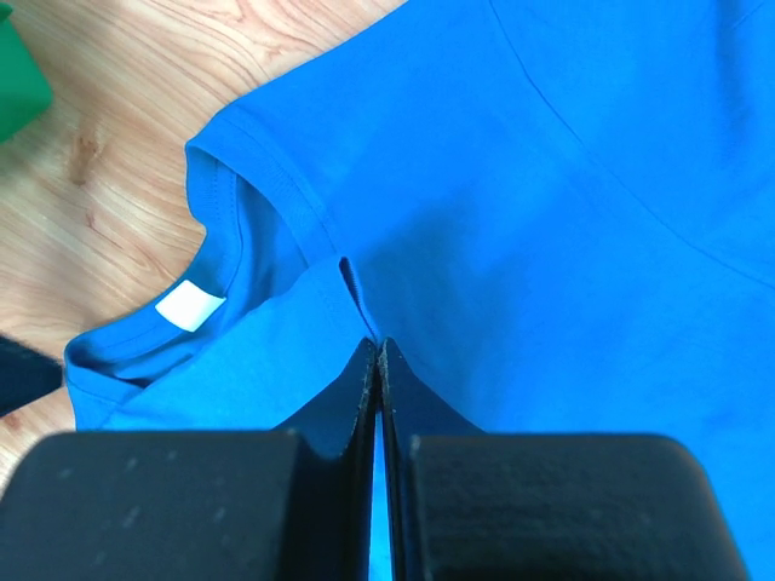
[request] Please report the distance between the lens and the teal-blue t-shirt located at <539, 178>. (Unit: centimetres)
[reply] 19.5 cm
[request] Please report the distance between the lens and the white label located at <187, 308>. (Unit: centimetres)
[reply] 22.1 cm
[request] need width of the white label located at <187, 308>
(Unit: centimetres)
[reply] 2.0 cm
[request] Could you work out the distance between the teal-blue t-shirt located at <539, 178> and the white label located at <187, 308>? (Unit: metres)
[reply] 0.169 m
